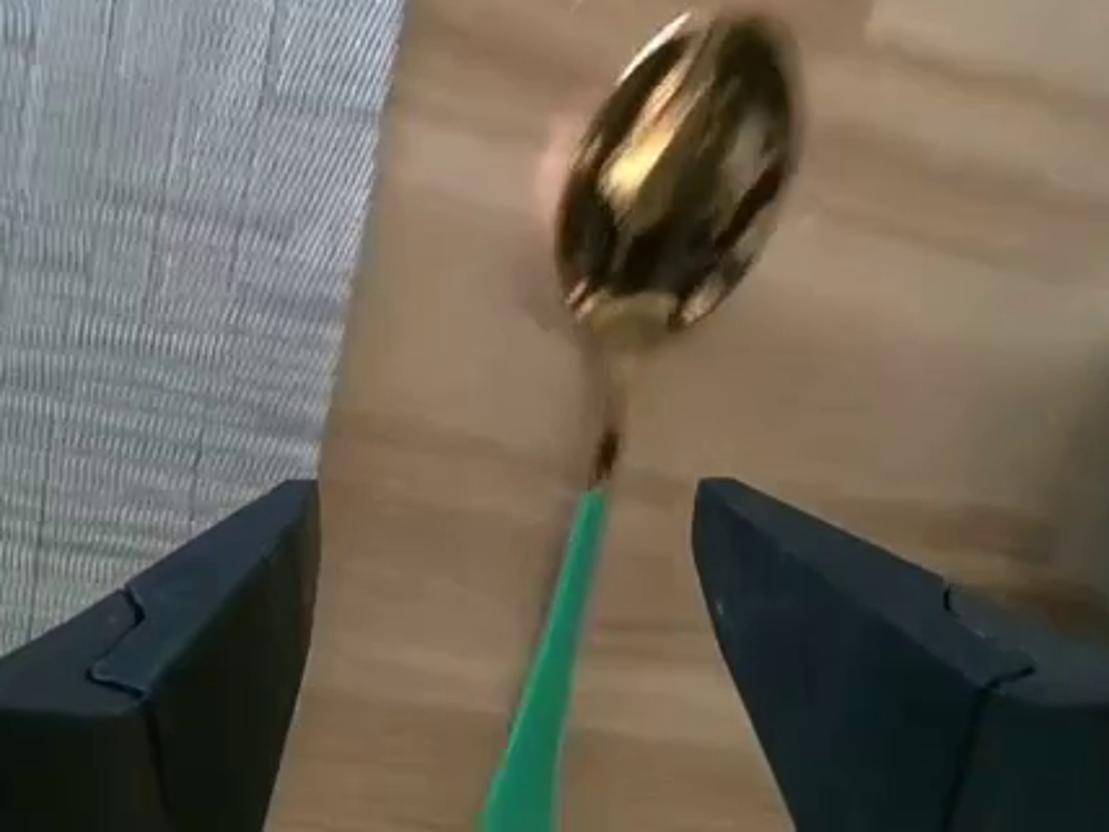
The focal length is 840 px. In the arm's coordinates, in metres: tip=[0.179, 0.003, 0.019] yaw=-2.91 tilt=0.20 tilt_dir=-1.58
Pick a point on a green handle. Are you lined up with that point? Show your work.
Green handle: pixel (545, 651)
Spot straight below the gripper: (490, 448)
Error right in the image ~ 0.011 m
Error up in the image ~ -0.036 m
Image right, in the arm's axes = (cos(yaw), sin(yaw)) = (cos(-2.91), sin(-2.91)) = (-0.973, -0.230)
Image up, in the arm's axes = (-sin(yaw), cos(yaw)) = (0.230, -0.973)
Move = error right * image right + error up * image up = 0.011 * (-0.973, -0.230) + (-0.036) * (0.230, -0.973) = (-0.019, 0.032) m
Target = tip + move = (0.179, 0.003) + (-0.019, 0.032) = (0.160, 0.035) m
Length of the move = sqrt((-0.019)**2 + 0.032**2) = 0.037 m
Lined up (within 0.02 m)? 0.037 >= 0.02, so no
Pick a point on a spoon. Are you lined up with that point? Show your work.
Spoon: pixel (677, 133)
Spot straight below the gripper: (490, 448)
Error right in the image ~ 0.026 m
Error up in the image ~ 0.051 m
Image right, in the arm's axes = (cos(yaw), sin(yaw)) = (cos(-2.91), sin(-2.91)) = (-0.973, -0.230)
Image up, in the arm's axes = (-sin(yaw), cos(yaw)) = (0.230, -0.973)
Move = error right * image right + error up * image up = 0.026 * (-0.973, -0.230) + 0.051 * (0.230, -0.973) = (-0.014, -0.056) m
Target = tip + move = (0.179, 0.003) + (-0.014, -0.056) = (0.165, -0.053) m
Length of the move = sqrt((-0.014)**2 + (-0.056)**2) = 0.058 m
Lined up (within 0.02 m)? 0.058 >= 0.02, so no
